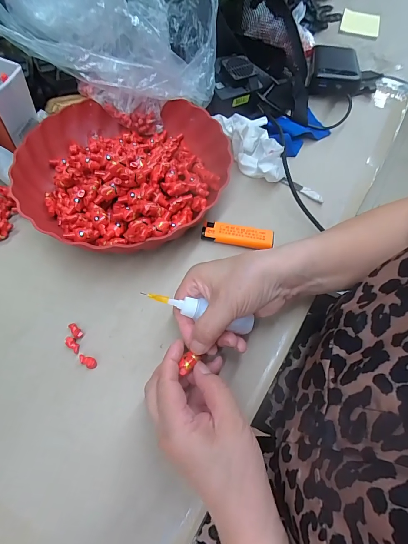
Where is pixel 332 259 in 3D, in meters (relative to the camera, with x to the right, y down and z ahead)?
(0.114, -0.011, 0.274)

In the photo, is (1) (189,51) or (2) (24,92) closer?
(2) (24,92)

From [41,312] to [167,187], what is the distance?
18.5 centimetres

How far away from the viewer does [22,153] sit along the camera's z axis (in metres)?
0.35

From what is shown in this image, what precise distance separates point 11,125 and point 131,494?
0.46 m

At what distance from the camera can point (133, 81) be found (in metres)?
0.37

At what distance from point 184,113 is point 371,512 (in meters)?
0.43

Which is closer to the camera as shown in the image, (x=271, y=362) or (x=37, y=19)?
(x=271, y=362)

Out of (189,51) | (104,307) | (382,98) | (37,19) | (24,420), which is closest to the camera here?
(24,420)

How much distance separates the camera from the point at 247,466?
0.20m

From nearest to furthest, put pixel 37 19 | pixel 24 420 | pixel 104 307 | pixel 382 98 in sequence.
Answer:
pixel 24 420 → pixel 104 307 → pixel 37 19 → pixel 382 98

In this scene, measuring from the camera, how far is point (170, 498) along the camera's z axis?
237 mm

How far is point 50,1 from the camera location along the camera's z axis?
35.2cm

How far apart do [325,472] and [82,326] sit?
0.23 meters

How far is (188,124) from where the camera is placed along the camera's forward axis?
0.41 metres

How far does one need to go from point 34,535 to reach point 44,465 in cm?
4.4

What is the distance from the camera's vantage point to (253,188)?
398 millimetres

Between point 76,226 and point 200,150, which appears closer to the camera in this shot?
point 76,226

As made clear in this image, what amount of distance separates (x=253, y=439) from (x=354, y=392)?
0.252ft

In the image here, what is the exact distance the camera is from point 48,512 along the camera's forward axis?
0.23 meters

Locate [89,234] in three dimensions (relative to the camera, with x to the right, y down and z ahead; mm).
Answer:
(-120, -39, 315)

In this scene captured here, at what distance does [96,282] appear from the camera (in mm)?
315

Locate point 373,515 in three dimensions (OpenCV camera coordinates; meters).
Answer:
(0.081, 0.116, 0.146)
